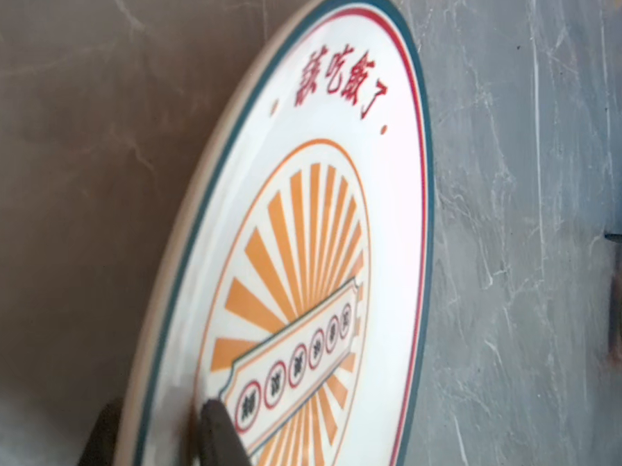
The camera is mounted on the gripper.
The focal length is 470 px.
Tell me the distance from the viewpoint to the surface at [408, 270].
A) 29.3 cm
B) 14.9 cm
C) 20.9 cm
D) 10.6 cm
C) 20.9 cm

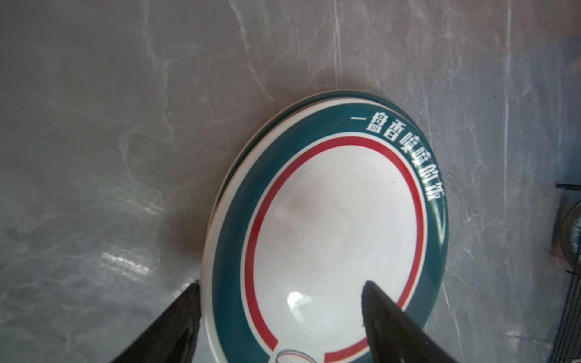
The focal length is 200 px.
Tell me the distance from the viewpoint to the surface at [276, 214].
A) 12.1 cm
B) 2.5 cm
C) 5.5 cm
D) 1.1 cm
A) 12.1 cm

